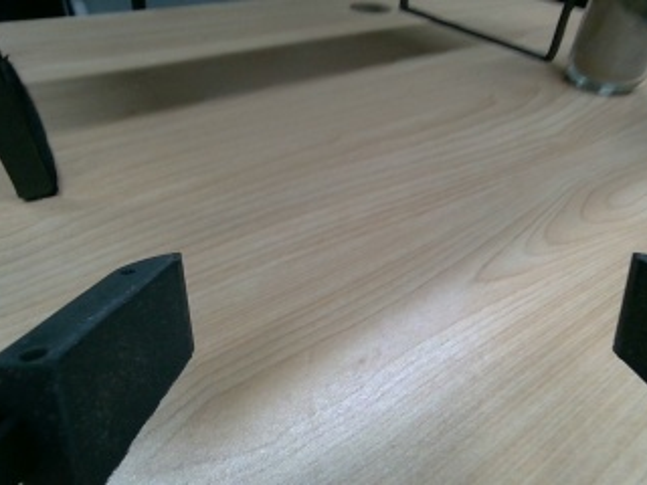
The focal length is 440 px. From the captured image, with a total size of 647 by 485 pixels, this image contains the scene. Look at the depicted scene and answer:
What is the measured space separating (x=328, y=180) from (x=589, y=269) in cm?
13.5

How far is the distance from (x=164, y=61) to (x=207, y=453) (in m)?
0.337

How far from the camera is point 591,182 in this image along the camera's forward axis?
24.6cm

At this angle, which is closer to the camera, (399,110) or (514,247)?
(514,247)

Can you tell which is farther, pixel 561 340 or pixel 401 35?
pixel 401 35

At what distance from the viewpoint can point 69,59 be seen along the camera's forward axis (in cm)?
36.8

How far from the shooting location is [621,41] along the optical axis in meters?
0.330

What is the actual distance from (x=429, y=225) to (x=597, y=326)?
3.30 inches

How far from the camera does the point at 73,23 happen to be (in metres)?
0.448

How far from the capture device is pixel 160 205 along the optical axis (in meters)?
0.218

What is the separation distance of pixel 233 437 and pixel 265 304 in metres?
0.052

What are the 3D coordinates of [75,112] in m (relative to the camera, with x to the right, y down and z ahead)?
(-0.158, -0.084, 0.293)

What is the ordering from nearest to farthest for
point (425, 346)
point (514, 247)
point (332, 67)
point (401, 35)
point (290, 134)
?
point (425, 346) → point (514, 247) → point (290, 134) → point (332, 67) → point (401, 35)

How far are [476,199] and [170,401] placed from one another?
173 mm

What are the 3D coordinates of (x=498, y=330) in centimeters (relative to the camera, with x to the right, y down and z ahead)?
(6.7, 3.3, 16.2)

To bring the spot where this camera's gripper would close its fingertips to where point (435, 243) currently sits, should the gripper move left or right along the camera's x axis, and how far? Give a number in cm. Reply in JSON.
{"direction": "right", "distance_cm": 3.4}

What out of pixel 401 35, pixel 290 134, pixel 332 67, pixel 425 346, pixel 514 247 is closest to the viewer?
pixel 425 346

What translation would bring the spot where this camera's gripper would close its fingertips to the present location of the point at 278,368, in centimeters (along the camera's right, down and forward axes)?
(-3.4, 3.5, 3.7)

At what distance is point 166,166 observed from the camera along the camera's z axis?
0.245 metres

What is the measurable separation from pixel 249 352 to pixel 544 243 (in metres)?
0.145

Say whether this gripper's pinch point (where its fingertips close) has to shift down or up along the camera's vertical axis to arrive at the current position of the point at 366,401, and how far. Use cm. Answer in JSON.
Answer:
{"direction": "down", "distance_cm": 4.3}

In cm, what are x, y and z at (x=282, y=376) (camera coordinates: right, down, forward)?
(-1.3, 4.4, 14.7)

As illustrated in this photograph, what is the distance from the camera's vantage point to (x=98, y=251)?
0.630 feet

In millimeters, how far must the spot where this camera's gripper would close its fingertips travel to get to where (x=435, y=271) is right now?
80

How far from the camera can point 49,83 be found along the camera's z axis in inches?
12.89

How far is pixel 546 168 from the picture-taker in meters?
0.257

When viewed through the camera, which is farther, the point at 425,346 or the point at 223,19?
the point at 223,19
